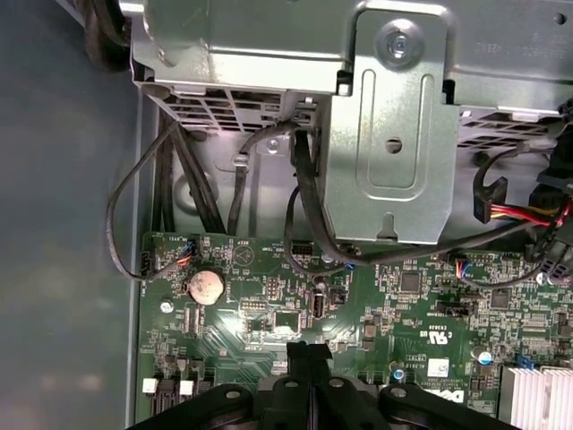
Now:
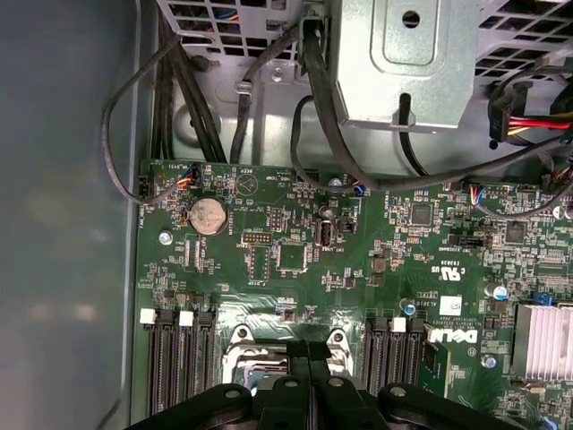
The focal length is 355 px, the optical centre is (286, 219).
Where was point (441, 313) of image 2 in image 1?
[429, 374]
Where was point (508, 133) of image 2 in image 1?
[491, 216]
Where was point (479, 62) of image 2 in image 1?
[464, 142]
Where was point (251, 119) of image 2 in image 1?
[247, 188]
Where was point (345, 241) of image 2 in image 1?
[337, 308]
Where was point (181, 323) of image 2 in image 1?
[181, 392]
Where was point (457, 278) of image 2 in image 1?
[445, 341]
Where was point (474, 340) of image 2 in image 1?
[460, 400]
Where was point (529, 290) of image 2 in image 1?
[513, 352]
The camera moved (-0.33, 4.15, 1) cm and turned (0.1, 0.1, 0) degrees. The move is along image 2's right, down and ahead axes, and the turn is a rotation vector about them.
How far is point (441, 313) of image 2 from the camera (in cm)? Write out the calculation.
In image 1: (429, 374)
Lens distortion: small
With the camera's turn undone = (429, 374) rotated by (-0.1, -0.1, 0) degrees = (428, 375)
Parallax in y = 375 − 313 = 62 px
Pixels from centre = 375 − 219 = 156 px
Depth = (focal length × move down − pixels from centre × move ahead) / parallax = (355 × 4.15 − 156 × 1) / 62 = (1473.25 − 156) / 62 = 1317.25 / 62 = 21.2 cm
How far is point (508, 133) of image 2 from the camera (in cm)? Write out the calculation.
In image 1: (491, 216)
Lens distortion: small
With the camera's turn undone = (491, 216) rotated by (-0.1, -0.1, 0) degrees = (490, 217)
Parallax in y = 217 − 133 = 84 px
Pixels from centre = 217 − 219 = -2 px
Depth = (focal length × move down − pixels from centre × move ahead) / parallax = (355 × 4.15 − (-2) × 1) / 84 = (1473.25 − (-2)) / 84 = 1475.25 / 84 = 17.6 cm
